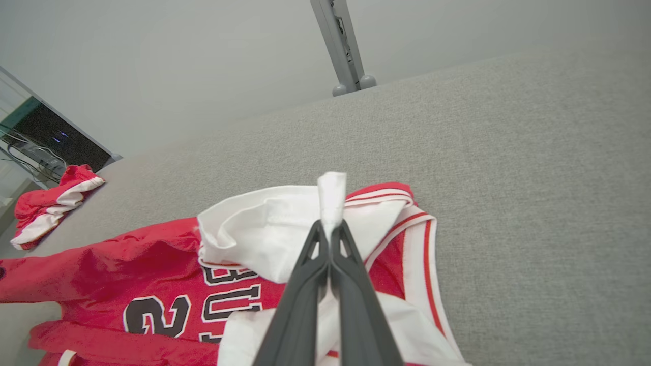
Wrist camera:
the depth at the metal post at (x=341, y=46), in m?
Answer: 0.573 m
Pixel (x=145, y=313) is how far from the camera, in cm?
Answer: 23.5 cm
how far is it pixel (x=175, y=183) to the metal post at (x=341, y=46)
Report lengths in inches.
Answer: 18.4 in
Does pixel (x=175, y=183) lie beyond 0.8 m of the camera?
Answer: Nope
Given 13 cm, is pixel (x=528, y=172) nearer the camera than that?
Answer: Nope
